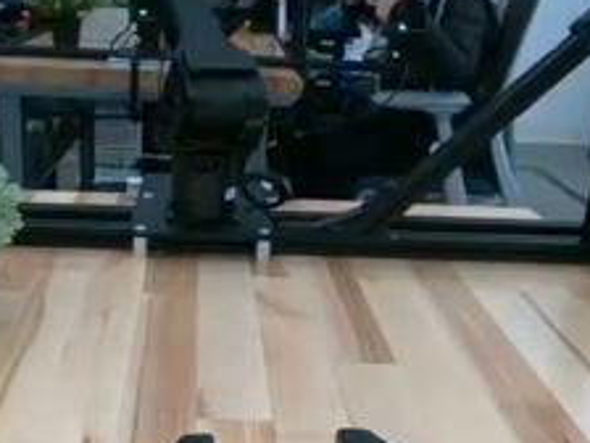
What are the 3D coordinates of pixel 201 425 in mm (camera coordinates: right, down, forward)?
(-53, 116, 472)

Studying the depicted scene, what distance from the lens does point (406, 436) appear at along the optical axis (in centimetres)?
47.9

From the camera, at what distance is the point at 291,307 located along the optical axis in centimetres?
65.1

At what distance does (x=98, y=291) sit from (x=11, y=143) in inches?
59.46

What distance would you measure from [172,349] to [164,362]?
2.4 centimetres

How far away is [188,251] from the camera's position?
0.757 metres

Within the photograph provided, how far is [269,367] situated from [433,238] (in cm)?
28.7

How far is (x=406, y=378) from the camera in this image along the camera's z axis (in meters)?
0.551

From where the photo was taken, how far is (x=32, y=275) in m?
0.678

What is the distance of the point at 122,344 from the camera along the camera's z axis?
56.4 cm

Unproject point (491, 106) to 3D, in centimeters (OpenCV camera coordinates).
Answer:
(16.7, -9.6, 77.7)

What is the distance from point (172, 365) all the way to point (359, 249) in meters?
0.282

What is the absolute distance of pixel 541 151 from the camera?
3.888m

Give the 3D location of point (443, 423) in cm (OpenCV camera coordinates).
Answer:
(8.6, 11.8, 50.0)

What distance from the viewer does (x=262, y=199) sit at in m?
0.793

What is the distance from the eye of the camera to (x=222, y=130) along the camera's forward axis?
0.733 metres

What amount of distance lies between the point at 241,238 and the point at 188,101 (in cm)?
12.7
